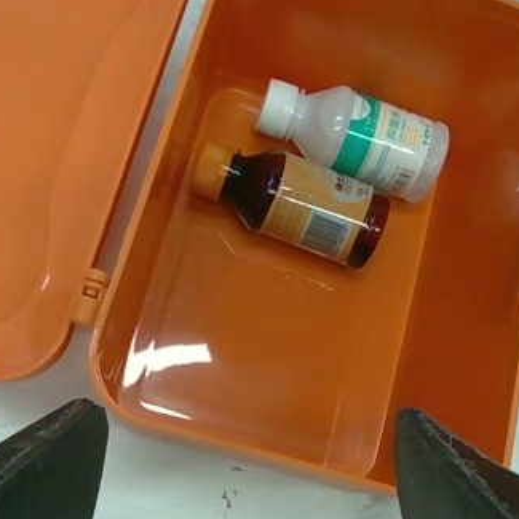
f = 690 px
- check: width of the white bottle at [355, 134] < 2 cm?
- No.
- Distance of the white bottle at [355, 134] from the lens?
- 357 mm.
